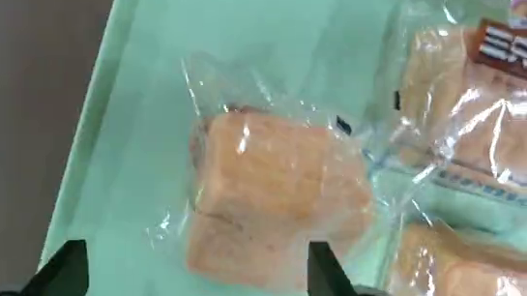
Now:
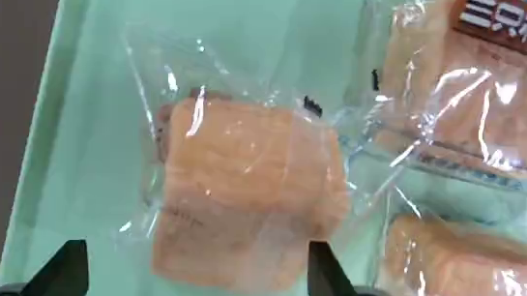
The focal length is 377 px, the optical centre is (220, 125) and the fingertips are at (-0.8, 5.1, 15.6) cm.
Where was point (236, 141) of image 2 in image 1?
[275, 154]
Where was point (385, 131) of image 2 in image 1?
[406, 147]
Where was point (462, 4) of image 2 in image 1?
[481, 37]
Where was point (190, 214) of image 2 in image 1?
[229, 218]
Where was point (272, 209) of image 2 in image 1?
[303, 216]
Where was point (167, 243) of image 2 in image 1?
[206, 243]
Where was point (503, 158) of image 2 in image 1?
[511, 175]
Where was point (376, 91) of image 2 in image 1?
[398, 110]
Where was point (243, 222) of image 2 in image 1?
[277, 227]
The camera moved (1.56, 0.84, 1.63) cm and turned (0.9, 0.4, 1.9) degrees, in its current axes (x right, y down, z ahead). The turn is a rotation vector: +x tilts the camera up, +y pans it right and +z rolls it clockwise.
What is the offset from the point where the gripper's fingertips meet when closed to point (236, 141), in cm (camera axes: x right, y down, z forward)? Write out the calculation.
Match in image 1: (275, 154)
Lens distortion: small
With the camera's turn undone = (275, 154) rotated by (-0.9, -0.4, -1.9) degrees = (273, 158)
Disparity in x = 273 - 236 = 37 px
Pixels from centre = 273 - 220 = 53 px
Depth = (focal length × move right - pixels from centre × move ahead) / disparity = (377 × 1.56 - 53 × 1.63) / 37 = (588.12 - 86.39) / 37 = 501.73 / 37 = 13.6 cm
Right of the camera = (x - centre x) × depth / focal length = (236 - 220) × 13.6 / 377 = 0.6 cm
Down from the camera = (y - centre y) × depth / focal length = (141 - 125) × 13.6 / 377 = 0.6 cm
Offset = (right, down, depth) - fingertips = (0.6, 0.6, 13.6) - (-0.8, 5.1, 15.6) = (1.4, -4.5, -2.0) cm
Between the fingers? no
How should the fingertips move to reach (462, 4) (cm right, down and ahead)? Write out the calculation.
Match in image 1: (481, 37)
Lens distortion: small
With the camera's turn undone = (481, 37) rotated by (-0.9, -0.4, -1.9) degrees = (473, 35)
Disparity in y = 35 - 4 = 31 px
Pixels from centre = 35 - 125 = -90 px
Depth = (focal length × move down - pixels from centre × move ahead) / disparity = (377 × 0.84 - (-90) × 1.63) / 31 = (316.68 - (-146.7)) / 31 = 463.38 / 31 = 14.9 cm
Right of the camera ≈ 9.7 cm
Down from the camera ≈ -4.9 cm
Offset = (right, down, depth) - fingertips = (9.7, -4.9, 14.9) - (-0.8, 5.1, 15.6) = (10.5, -10.0, -0.7) cm
Between the fingers? no
